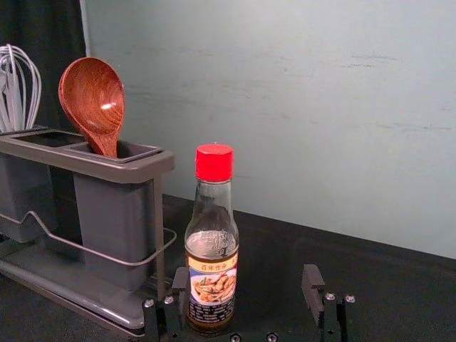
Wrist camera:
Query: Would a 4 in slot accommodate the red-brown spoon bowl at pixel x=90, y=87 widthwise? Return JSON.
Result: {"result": true}
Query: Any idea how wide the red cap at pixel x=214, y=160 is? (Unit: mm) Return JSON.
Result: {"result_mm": 29}
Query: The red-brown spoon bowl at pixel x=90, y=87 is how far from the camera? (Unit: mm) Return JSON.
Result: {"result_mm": 243}
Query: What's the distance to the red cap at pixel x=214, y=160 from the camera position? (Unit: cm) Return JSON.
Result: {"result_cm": 20.6}
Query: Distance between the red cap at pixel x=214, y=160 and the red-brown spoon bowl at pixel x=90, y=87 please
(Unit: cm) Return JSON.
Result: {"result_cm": 13.3}
